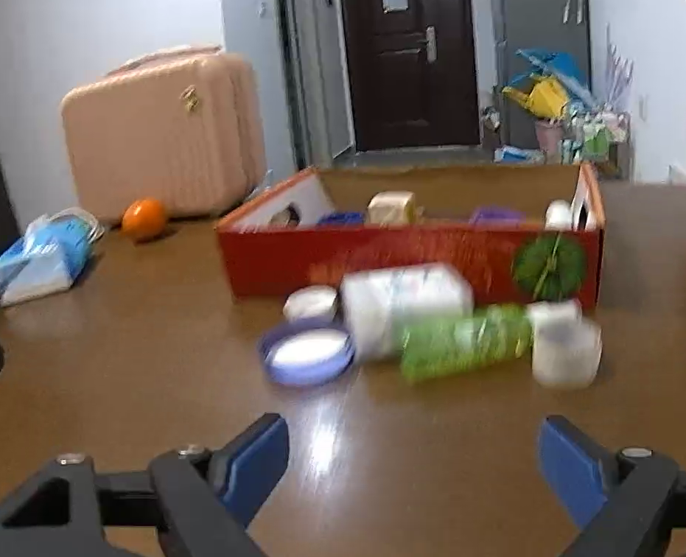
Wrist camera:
what is distance of point (423, 90) to the camera
(A) 236.8 cm
(B) 464.9 cm
(C) 1791.1 cm
(D) 912.5 cm
=> B
Tell me how far into the scene point (502, 240) sits, measured from the camera.
(A) 38.4 cm
(B) 66.4 cm
=> A
What is the distance between the camera and point (320, 169)?
(A) 65.5 cm
(B) 94.0 cm
(C) 134.9 cm
(D) 193.7 cm
=> A
Point (470, 80) vs point (499, 4): is the first one farther from the camera?
(A) Yes
(B) No
=> A
Compute the depth of point (493, 401) in camera coordinates.
(A) 30.8 cm
(B) 91.8 cm
(C) 53.2 cm
(D) 17.9 cm
=> A
How far is point (178, 137) from where the picture was taken?
(A) 128.3 cm
(B) 402.5 cm
(C) 227.2 cm
(D) 72.4 cm
=> D
